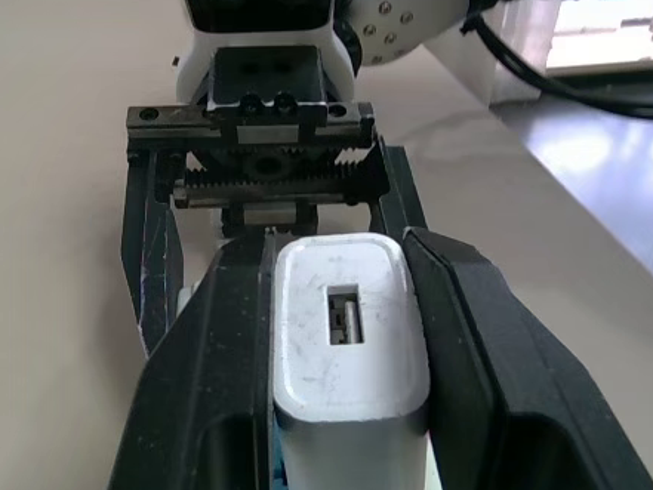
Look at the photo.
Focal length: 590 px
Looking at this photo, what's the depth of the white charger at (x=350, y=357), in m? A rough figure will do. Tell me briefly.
From the lens, the white charger at (x=350, y=357) is about 0.08 metres away.
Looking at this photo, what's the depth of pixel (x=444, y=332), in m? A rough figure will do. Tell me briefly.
From the lens, pixel (x=444, y=332) is about 0.08 metres away.
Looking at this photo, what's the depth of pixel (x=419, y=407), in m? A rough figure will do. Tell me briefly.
From the lens, pixel (x=419, y=407) is about 0.08 metres away.
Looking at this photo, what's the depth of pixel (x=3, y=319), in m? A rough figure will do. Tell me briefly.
From the lens, pixel (x=3, y=319) is about 0.20 metres away.
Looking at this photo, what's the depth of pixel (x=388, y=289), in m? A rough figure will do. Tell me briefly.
From the lens, pixel (x=388, y=289) is about 0.09 metres away.
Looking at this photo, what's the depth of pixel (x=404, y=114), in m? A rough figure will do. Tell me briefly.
From the lens, pixel (x=404, y=114) is about 0.33 metres away.
